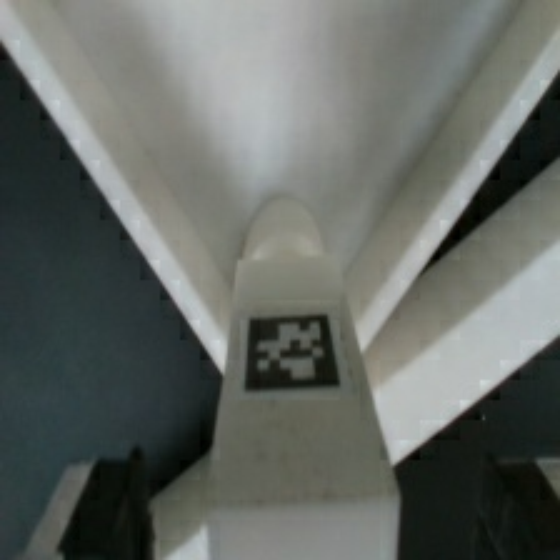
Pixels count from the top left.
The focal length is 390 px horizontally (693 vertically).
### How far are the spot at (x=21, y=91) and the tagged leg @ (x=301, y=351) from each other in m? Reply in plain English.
Around 0.123 meters, point to point.

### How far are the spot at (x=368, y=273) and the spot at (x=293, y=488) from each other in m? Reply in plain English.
Around 0.091 meters, point to point.

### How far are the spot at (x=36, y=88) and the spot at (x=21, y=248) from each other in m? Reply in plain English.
Around 0.057 meters, point to point.

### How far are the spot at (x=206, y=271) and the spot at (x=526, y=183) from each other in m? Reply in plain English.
Around 0.129 meters, point to point.

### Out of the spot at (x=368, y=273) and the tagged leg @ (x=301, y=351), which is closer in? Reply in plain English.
The tagged leg @ (x=301, y=351) is the nearer one.

